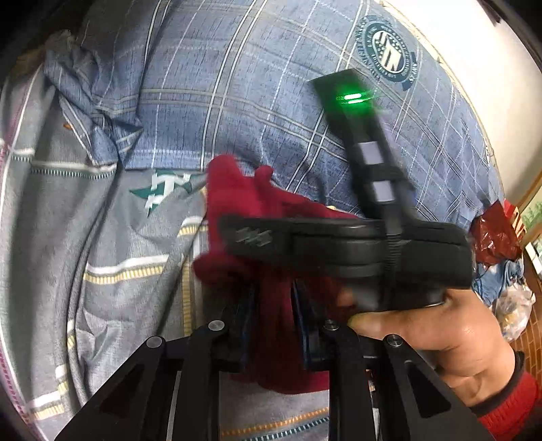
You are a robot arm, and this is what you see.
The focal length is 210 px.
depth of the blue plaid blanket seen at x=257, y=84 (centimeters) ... 22
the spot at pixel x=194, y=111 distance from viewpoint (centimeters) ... 22
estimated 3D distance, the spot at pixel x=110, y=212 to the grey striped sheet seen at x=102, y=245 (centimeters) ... 5
